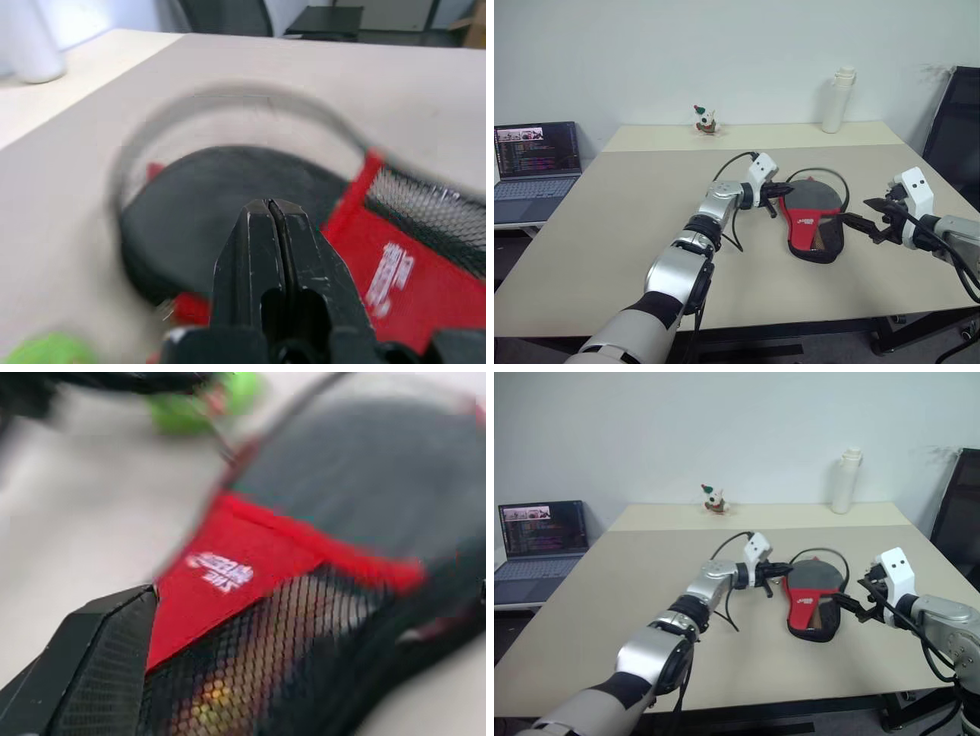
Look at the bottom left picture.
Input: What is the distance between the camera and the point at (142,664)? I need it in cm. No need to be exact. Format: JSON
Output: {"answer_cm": 9}
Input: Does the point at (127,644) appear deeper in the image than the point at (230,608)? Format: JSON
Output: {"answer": false}
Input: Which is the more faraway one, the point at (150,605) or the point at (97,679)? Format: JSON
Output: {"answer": "point at (150,605)"}
